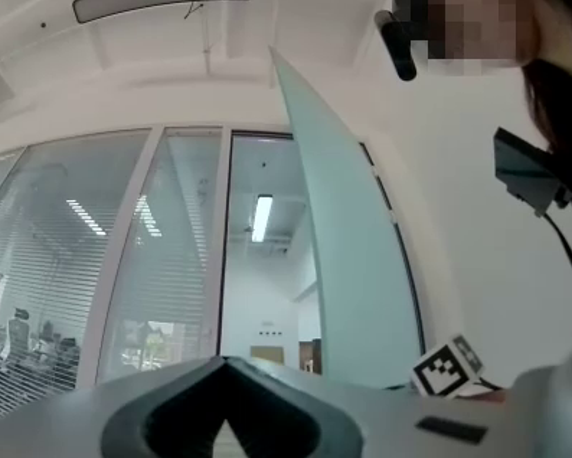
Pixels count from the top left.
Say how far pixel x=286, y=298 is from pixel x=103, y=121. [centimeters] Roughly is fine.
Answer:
441
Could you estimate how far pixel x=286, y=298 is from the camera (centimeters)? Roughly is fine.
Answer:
464
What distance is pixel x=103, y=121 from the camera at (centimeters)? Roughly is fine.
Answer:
114
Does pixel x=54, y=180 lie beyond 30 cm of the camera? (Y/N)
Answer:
Y.
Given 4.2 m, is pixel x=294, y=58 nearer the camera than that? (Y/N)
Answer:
Y.
